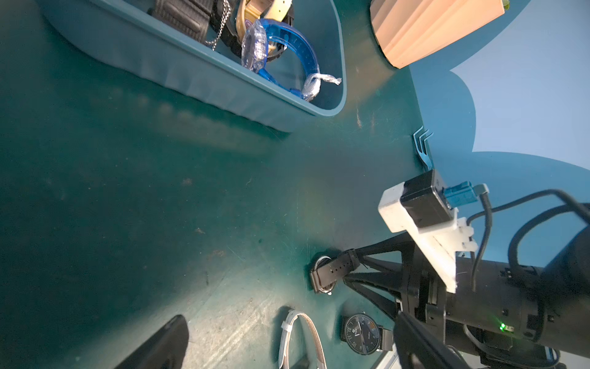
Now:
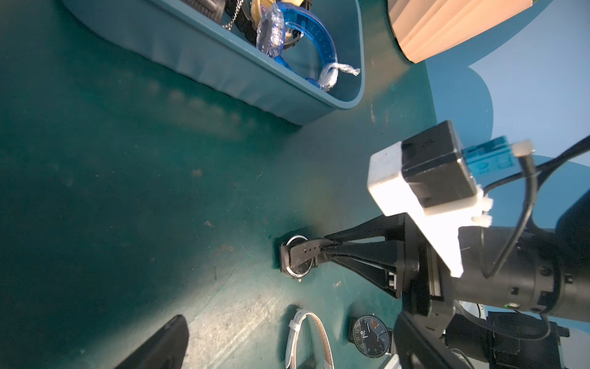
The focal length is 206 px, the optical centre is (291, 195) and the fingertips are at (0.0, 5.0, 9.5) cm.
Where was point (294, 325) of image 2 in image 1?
[286, 326]
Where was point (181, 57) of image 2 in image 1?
[169, 73]
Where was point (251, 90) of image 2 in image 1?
[237, 102]
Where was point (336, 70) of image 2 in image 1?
[319, 80]
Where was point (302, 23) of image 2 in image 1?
[285, 36]
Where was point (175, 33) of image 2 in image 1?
[161, 53]
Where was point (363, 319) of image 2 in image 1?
[354, 318]
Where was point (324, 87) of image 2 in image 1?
[307, 97]
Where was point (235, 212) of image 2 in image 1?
[225, 218]
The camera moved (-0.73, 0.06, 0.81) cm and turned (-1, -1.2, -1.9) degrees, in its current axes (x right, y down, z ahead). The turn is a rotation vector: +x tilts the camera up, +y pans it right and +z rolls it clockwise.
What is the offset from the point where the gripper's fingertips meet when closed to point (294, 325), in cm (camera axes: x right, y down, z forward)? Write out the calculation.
In image 1: (286, 326)
Lens distortion: small
Corrected for the turn = (286, 326) rotated by (1, 1.2, 1.9) degrees = (286, 321)
Shift in x = 286 - 294 = -8 px, too small to triangulate
Depth ≈ 18.9 cm
Right of the camera ≈ 0.3 cm
Down from the camera ≈ 11.1 cm
Offset = (right, down, depth) - fingertips = (0.3, 11.1, 18.9) - (0.0, 5.0, 9.5) = (0.3, 6.1, 9.4) cm
Between the fingers? no
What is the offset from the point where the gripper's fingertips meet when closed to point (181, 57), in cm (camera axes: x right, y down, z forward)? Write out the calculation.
In image 1: (169, 73)
Lens distortion: small
Corrected for the turn = (169, 73) rotated by (1, 1.2, 1.9) degrees = (178, 66)
Shift in y = 66 - 57 = 9 px, too small to triangulate
Depth ≈ 13.8 cm
Right of the camera ≈ -7.4 cm
Down from the camera ≈ -8.7 cm
Offset = (right, down, depth) - fingertips = (-7.4, -8.7, 13.8) - (0.0, 5.0, 9.5) = (-7.4, -13.7, 4.3) cm
Between the fingers? no
